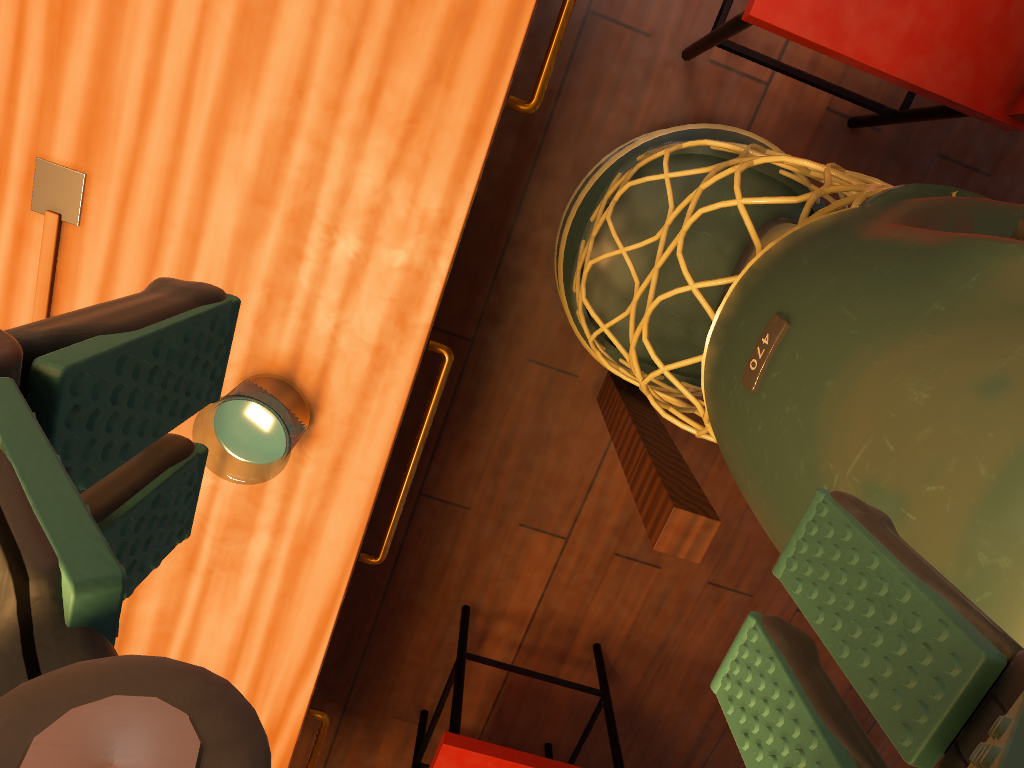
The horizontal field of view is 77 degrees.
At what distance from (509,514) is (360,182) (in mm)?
1229

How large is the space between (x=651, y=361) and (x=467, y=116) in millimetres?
841

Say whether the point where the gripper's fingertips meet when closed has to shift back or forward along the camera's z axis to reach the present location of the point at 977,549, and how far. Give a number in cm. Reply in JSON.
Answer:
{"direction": "forward", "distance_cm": 17.0}

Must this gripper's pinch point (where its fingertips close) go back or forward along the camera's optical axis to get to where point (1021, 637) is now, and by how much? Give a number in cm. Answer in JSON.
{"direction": "forward", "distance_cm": 15.4}

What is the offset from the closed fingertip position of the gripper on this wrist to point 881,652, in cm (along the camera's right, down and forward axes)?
(5.8, 1.6, -2.9)

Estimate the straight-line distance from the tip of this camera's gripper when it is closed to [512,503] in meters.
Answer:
1.621

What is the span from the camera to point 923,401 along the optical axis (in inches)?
13.46

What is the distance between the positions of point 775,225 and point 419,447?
82.8 centimetres

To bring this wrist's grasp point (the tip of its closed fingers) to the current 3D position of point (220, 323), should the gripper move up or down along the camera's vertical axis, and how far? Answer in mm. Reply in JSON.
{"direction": "up", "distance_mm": 35}

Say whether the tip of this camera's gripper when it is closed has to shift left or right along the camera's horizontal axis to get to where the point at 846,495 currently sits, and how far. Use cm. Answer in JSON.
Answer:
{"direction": "right", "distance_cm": 6.5}

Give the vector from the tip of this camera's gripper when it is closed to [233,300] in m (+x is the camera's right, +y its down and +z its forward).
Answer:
(-0.045, -0.039, -0.016)

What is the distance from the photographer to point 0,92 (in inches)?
24.18

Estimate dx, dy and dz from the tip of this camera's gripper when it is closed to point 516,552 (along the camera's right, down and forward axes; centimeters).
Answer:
(1.5, 43.7, 164.3)

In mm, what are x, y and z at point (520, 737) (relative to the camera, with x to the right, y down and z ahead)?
(26, 1087, 1985)

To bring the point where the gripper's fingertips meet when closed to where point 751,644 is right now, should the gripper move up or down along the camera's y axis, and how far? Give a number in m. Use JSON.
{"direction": "down", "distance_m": 0.028}

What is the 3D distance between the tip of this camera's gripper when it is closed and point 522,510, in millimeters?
1632

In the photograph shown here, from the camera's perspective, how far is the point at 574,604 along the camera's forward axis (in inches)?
71.93

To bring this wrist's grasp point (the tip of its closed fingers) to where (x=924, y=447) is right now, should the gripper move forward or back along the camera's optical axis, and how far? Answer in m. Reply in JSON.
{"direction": "forward", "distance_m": 0.205}

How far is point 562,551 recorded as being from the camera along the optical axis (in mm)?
1770

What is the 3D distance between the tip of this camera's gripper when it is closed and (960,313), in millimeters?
340
